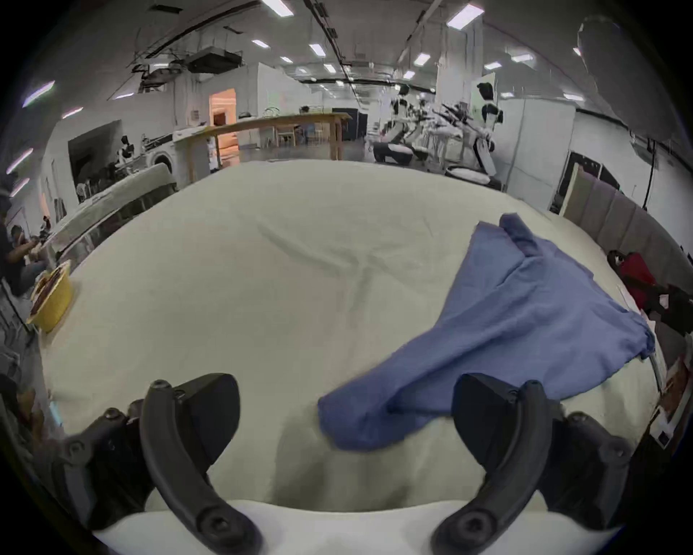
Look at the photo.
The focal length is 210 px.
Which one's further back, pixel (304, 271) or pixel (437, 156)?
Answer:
pixel (437, 156)
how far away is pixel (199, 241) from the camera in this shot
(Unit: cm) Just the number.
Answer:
28.4
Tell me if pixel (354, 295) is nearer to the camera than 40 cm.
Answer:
Yep
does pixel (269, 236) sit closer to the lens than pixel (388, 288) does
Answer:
Nope
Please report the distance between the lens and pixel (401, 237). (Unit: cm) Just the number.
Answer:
30.9
